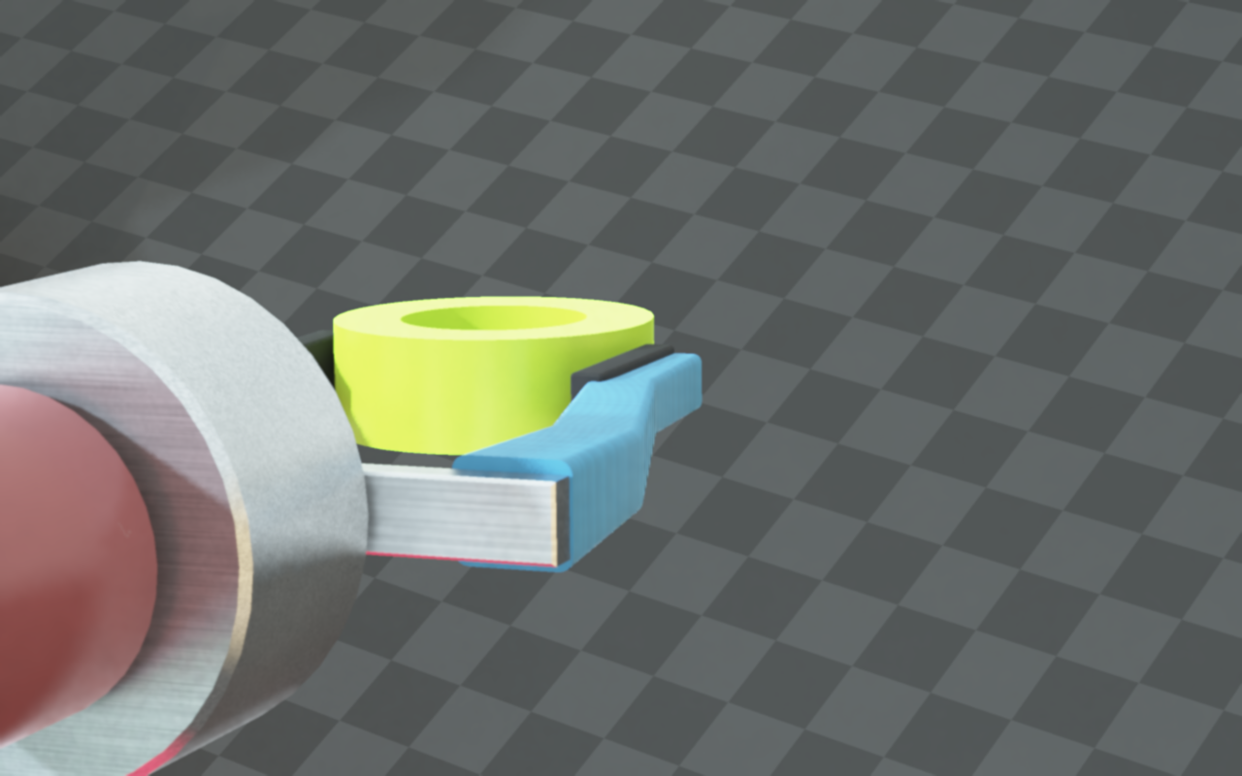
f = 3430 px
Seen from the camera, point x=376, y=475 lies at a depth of 46 cm.
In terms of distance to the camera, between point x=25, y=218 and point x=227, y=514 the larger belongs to point x=25, y=218.
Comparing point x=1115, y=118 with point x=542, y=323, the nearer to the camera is point x=542, y=323.
